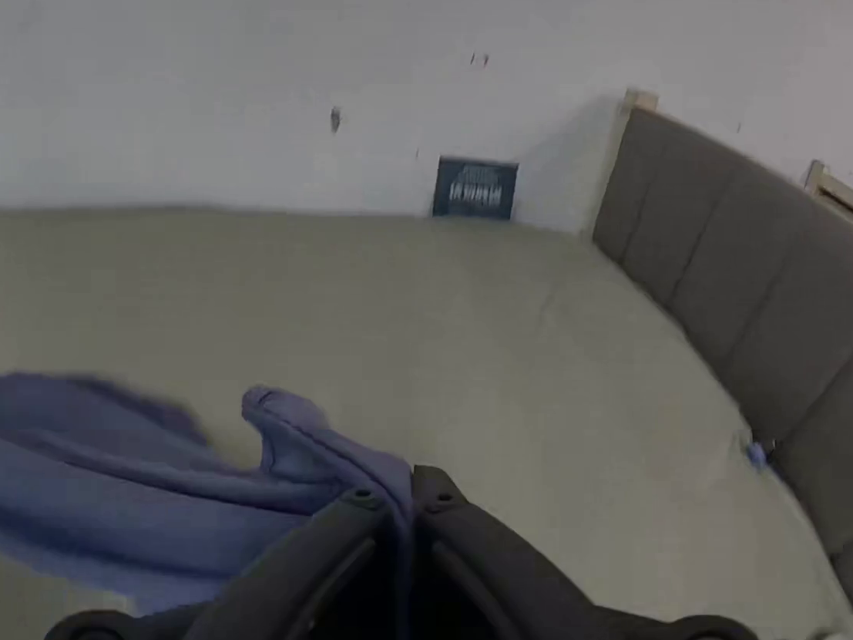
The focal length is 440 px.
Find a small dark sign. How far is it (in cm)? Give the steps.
Position in the image: (470, 189)
Edges: (435, 186), (513, 193)
Size in the image = sqrt((513 - 435)**2 + (193 - 186)**2) = 78 px
Real size ~ 17.3 cm
Distance = focal length * real size / size in the image = 440 * 17.3 / 78 = 97.6 cm
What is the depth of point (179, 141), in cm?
78.7
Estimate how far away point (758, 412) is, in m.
0.42
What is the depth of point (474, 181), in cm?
91.1
